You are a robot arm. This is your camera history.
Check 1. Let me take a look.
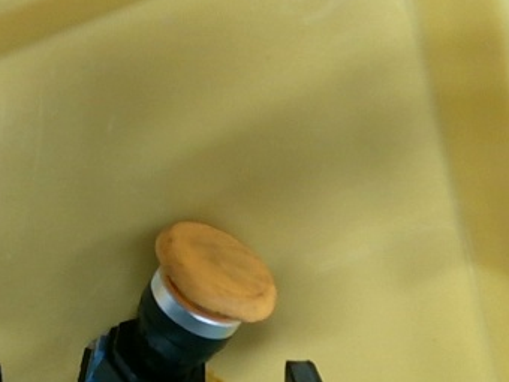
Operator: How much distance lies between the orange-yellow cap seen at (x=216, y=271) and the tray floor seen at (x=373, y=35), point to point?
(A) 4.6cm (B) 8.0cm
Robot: B
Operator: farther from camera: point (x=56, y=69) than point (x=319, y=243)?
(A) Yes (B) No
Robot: B
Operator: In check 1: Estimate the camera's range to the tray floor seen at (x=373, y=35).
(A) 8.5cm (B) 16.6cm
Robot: B
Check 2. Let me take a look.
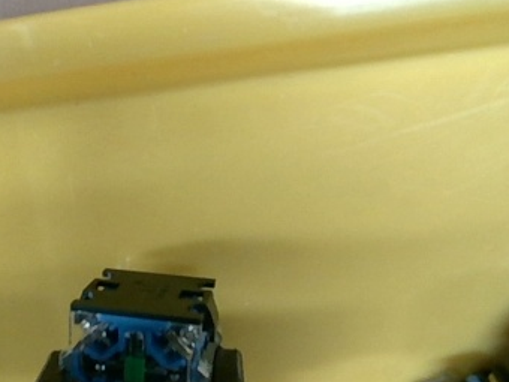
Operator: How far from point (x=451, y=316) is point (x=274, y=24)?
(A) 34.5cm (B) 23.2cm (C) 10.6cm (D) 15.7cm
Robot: C
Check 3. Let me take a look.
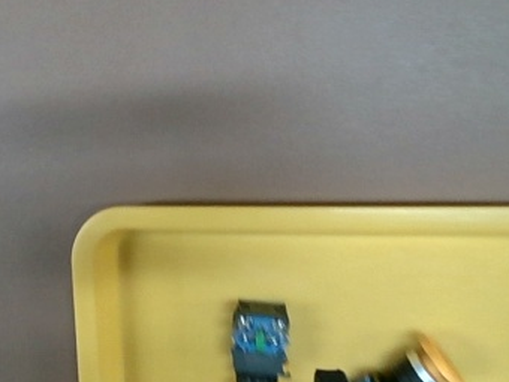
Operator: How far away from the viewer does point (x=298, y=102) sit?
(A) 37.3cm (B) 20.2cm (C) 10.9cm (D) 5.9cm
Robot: A
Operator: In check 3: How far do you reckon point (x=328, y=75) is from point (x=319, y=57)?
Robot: 1.3cm
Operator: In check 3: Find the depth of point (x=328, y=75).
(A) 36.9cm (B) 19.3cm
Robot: A
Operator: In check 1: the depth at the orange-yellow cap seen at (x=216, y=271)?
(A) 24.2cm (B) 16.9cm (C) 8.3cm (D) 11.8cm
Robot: B
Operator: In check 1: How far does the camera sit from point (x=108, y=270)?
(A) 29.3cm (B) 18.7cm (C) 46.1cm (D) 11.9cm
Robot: B
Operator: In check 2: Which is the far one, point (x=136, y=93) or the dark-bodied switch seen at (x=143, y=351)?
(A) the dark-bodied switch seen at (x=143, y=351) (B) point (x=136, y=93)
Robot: B
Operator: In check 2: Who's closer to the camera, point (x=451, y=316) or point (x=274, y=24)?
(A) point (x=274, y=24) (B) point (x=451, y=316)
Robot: A
